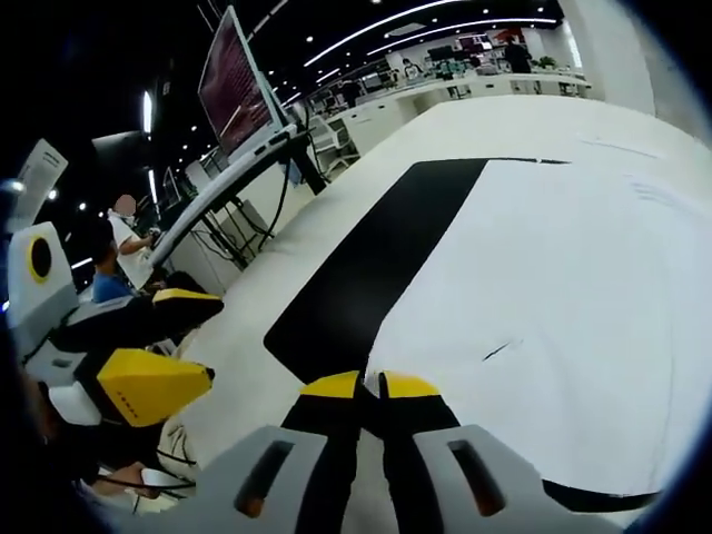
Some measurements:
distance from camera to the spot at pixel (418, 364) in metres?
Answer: 0.118 m
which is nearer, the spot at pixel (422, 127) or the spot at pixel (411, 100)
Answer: The spot at pixel (422, 127)
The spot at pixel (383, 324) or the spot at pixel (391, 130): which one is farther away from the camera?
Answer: The spot at pixel (391, 130)
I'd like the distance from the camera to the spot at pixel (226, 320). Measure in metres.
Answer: 0.248 m
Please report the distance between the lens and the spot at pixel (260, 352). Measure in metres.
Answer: 0.183 m
